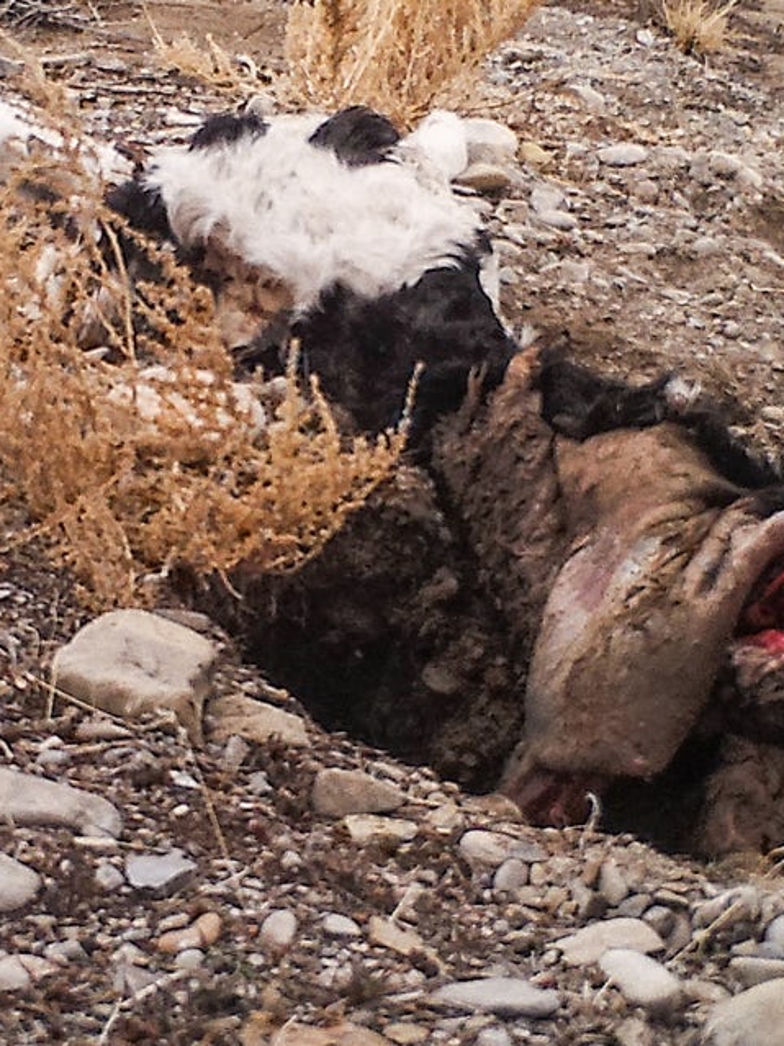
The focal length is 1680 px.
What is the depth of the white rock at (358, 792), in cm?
136.0
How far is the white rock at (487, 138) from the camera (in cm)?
200.4
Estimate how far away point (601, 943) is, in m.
1.141
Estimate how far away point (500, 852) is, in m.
1.308
